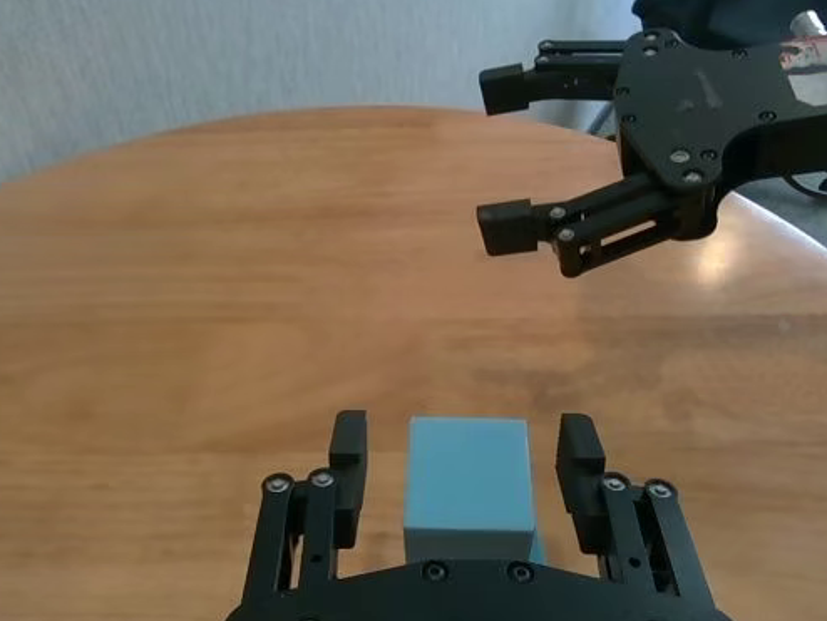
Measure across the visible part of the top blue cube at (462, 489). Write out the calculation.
Physical span: about 2.9 cm
Edges: (405, 489), (533, 489)
Apparent span = 533 - 405 = 128 px
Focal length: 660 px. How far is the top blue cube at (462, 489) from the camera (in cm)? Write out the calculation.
Depth = focal length * physical span / apparent span = 660 * 2.9 / 128 = 15.0 cm
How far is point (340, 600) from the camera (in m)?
0.10
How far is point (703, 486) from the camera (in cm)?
25.1
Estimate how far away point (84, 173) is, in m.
0.44
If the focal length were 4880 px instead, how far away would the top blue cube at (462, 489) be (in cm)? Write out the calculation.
Depth = focal length * physical span / apparent span = 4880 * 2.9 / 128 = 110.6 cm
